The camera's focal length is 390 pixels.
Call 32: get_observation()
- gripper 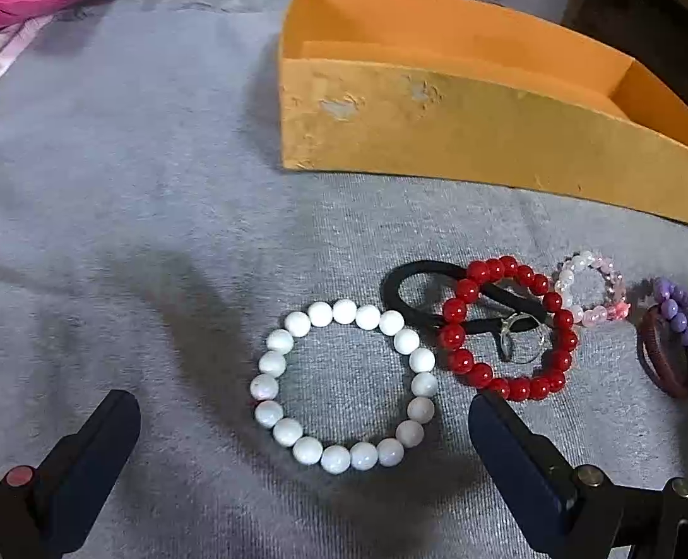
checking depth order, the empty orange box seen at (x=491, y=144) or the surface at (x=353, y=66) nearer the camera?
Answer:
surface at (x=353, y=66)
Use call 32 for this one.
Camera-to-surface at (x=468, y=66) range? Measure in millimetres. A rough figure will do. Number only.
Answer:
290
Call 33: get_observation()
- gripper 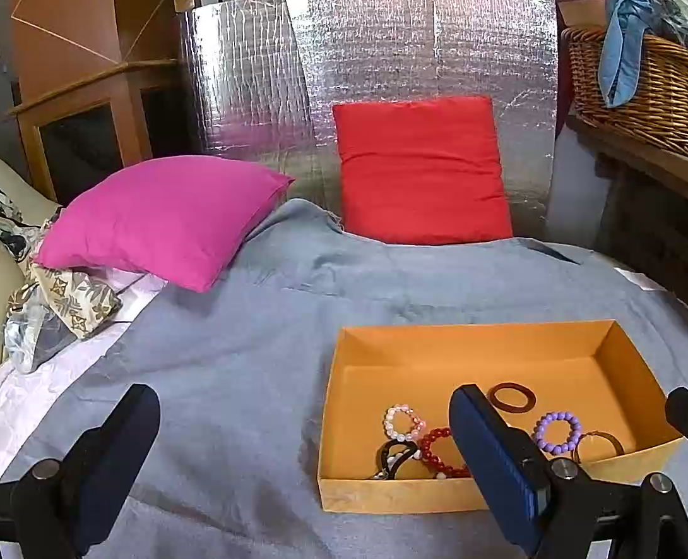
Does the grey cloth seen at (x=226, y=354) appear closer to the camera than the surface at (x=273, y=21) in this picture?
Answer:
yes
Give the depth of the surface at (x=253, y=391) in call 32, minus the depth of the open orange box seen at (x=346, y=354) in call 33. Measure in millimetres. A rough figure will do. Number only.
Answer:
-327
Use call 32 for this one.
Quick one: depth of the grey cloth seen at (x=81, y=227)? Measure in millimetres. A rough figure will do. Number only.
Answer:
166
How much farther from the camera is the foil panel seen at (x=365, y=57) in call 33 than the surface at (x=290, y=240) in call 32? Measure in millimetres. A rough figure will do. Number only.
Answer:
689
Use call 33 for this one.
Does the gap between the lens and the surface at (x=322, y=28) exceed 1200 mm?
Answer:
no
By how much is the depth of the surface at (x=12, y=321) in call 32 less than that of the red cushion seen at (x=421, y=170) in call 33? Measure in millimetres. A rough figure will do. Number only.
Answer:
725
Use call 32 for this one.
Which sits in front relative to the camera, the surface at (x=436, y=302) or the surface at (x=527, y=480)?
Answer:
surface at (x=527, y=480)
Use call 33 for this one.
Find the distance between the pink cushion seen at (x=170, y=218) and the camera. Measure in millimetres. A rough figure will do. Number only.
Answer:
520
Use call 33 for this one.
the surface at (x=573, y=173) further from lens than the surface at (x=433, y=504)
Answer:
yes
